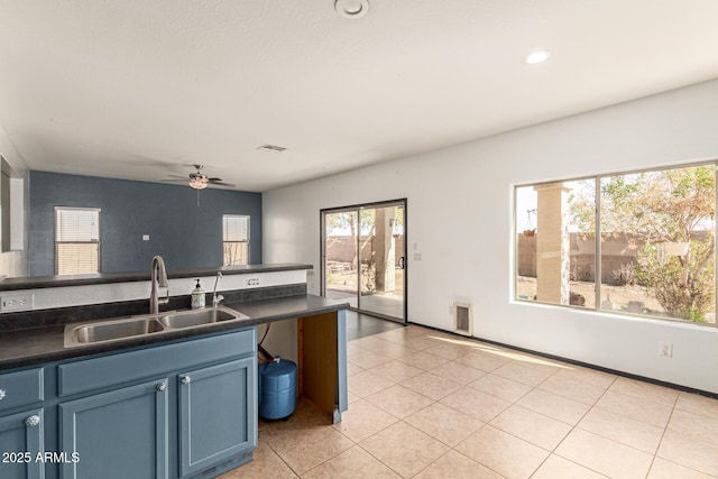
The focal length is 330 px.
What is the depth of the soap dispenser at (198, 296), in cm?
226.0
